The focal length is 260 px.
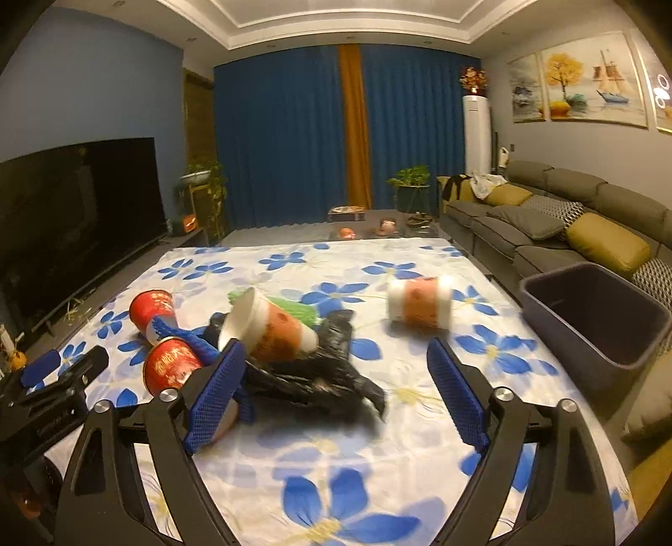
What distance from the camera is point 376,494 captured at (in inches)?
5.50

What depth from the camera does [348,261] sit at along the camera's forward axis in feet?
1.74

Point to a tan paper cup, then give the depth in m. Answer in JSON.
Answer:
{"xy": [269, 332], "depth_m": 0.219}

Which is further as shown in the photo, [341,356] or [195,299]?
[195,299]

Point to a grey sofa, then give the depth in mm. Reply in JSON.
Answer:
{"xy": [498, 234], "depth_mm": 1503}

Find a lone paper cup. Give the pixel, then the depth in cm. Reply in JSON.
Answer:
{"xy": [420, 309], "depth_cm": 29.5}

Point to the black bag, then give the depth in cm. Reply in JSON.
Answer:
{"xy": [319, 378], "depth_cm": 21.2}

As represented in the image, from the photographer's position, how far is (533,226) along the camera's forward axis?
137.1cm

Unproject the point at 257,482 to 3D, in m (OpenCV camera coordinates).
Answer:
(-0.060, 0.163, 0.150)

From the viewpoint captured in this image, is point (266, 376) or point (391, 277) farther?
point (391, 277)

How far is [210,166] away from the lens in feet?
6.85

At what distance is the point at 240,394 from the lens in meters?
0.19

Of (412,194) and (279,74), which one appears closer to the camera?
(412,194)

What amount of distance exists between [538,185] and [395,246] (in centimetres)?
226.8

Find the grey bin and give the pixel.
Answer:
(592, 319)

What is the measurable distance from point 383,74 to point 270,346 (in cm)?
355.9

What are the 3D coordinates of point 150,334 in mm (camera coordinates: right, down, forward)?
(-245, 79, 278)

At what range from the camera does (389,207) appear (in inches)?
128.91

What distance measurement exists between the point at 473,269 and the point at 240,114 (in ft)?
11.37

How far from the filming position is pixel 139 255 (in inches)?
60.68

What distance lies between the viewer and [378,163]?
3043mm

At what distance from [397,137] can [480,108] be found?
1.18 meters
